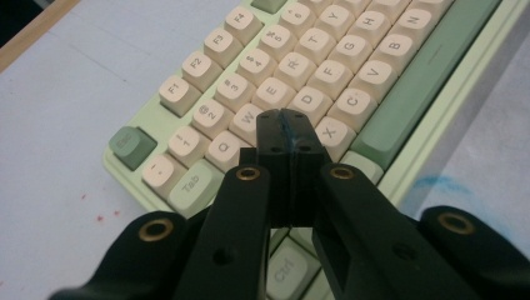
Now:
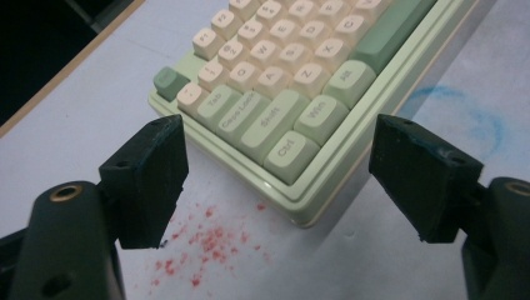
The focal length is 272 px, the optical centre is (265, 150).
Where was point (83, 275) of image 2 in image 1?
on the gripper
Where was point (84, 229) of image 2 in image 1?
on the gripper
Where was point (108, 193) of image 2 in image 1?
on the gripper
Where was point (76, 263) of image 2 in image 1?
on the gripper
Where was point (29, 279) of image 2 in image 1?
on the gripper
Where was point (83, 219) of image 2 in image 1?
on the gripper
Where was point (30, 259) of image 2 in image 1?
on the gripper
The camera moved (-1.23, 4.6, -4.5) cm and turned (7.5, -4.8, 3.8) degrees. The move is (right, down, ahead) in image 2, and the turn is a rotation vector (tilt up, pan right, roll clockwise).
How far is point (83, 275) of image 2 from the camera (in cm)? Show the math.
Match in image 1: it moves with the camera, so can't triangulate
Depth ≈ 4.9 cm
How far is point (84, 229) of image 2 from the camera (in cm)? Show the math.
Match in image 1: it moves with the camera, so can't triangulate
Depth ≈ 5.9 cm
